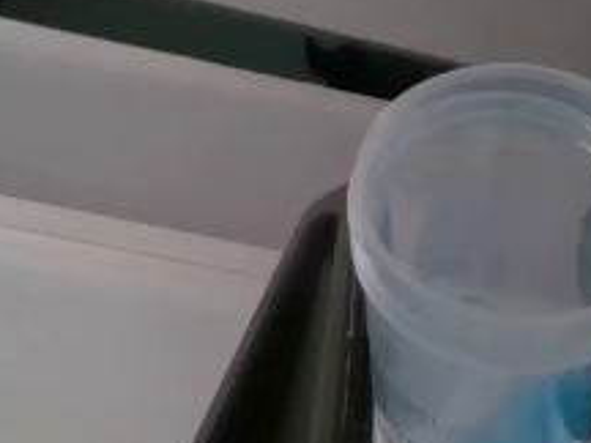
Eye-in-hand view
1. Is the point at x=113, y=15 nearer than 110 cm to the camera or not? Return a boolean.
false
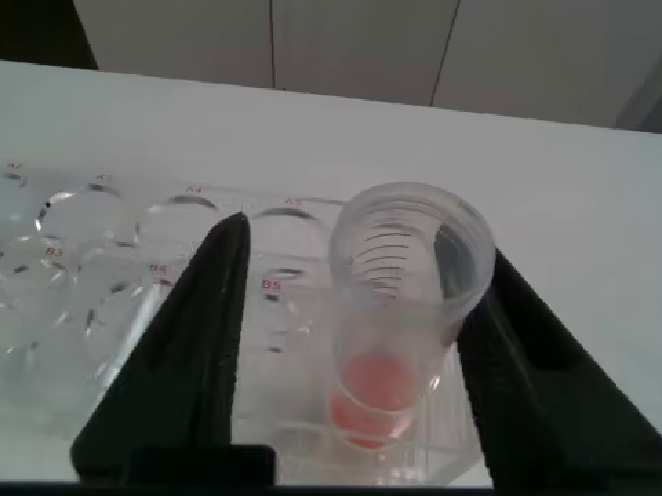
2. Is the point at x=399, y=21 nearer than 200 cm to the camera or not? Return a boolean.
true
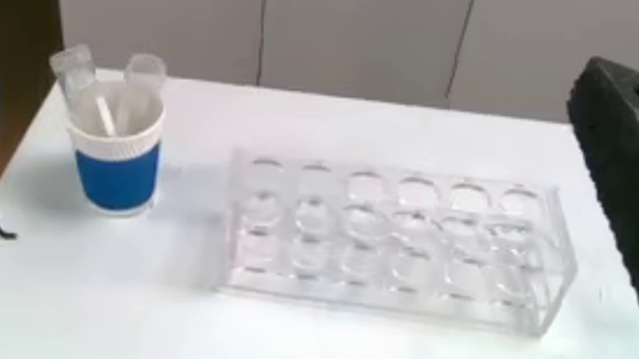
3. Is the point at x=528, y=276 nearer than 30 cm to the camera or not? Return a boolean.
false
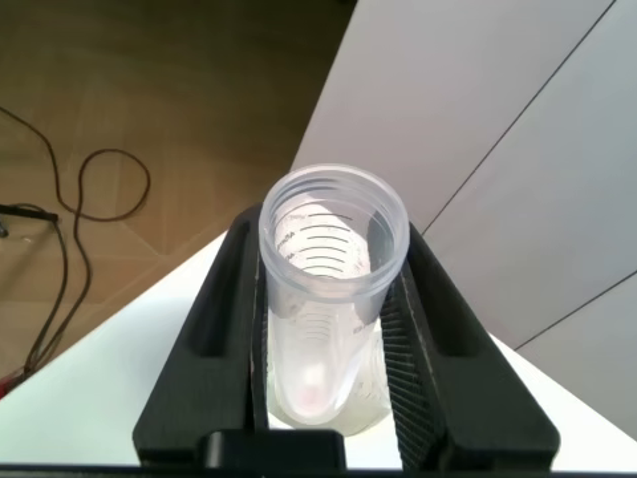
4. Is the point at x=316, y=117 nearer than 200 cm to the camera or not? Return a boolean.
true
